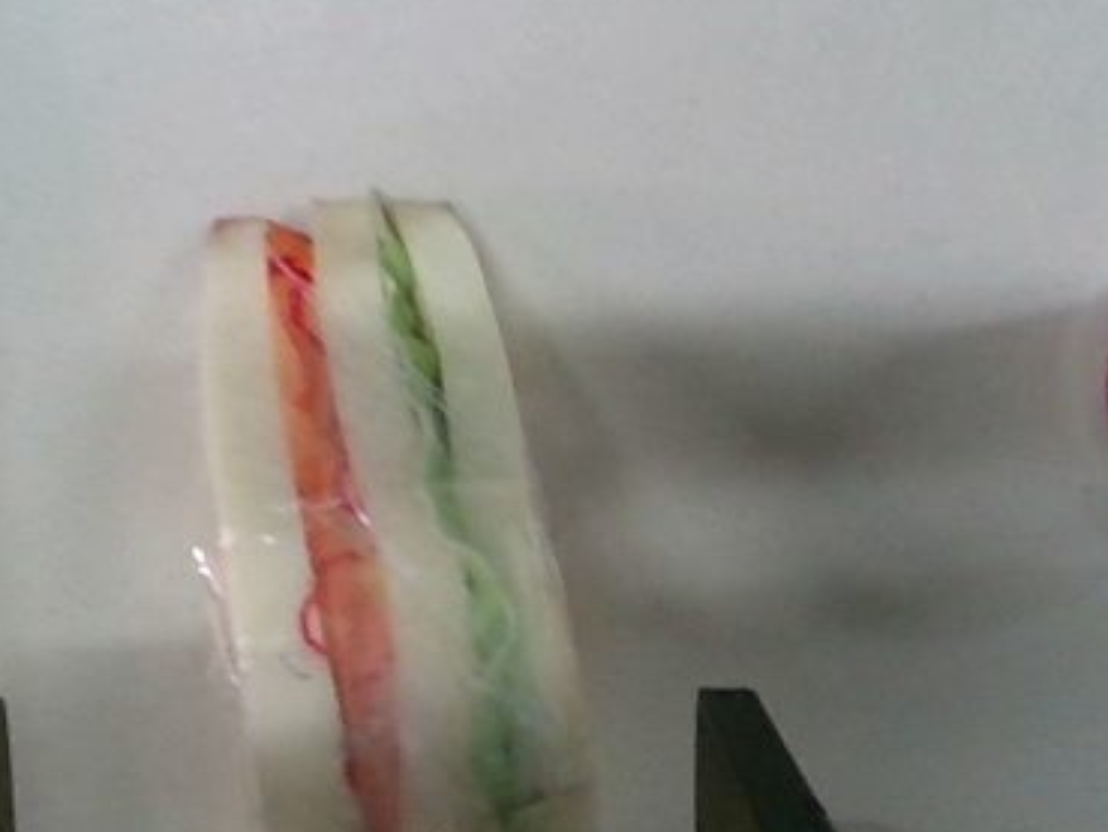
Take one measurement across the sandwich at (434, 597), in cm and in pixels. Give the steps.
True size ≈ 4.7 cm
Edge pixels: (219, 628), (561, 579)
Size in pixels = √((561 − 219)² + (628 − 579)²) = 345 px
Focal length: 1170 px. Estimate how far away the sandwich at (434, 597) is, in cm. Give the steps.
Depth = focal length × true size ÷ size in pixels = 1170 × 4.7 ÷ 345 = 15.9 cm
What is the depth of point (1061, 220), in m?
0.213
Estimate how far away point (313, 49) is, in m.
0.216
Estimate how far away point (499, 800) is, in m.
0.147
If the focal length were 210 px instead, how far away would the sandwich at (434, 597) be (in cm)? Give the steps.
Depth = focal length × true size ÷ size in pixels = 210 × 4.7 ÷ 345 = 2.9 cm
